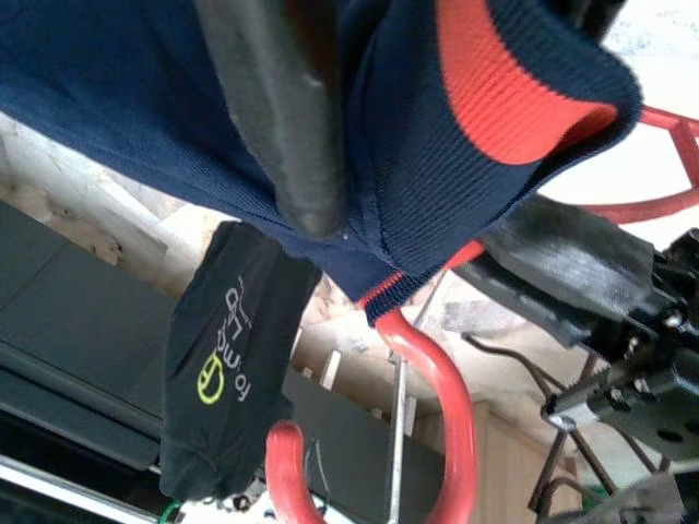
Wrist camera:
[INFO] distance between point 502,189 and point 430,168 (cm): 1.1
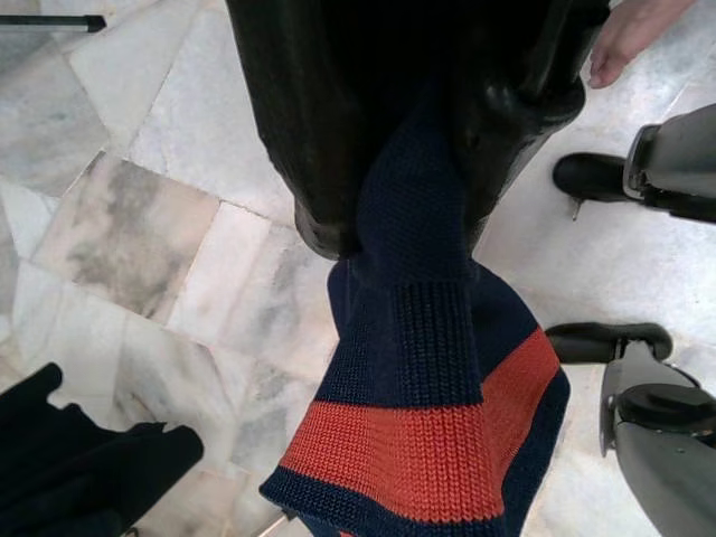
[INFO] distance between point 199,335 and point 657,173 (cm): 77.8
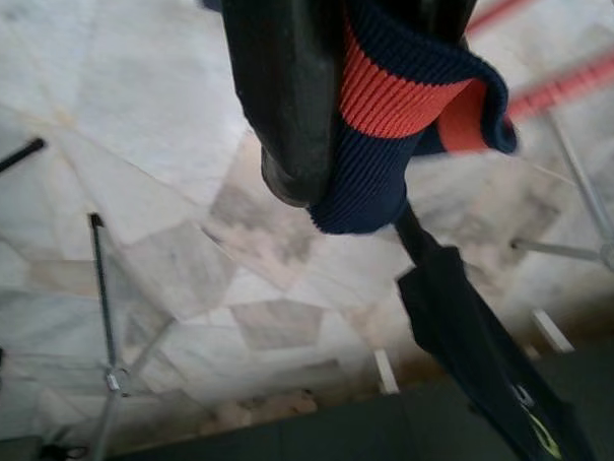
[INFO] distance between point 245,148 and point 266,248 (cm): 26.9
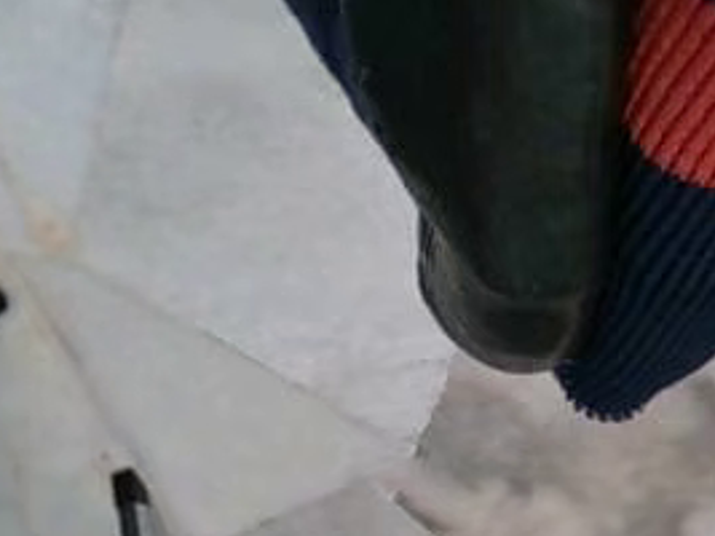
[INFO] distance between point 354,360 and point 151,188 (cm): 20.0
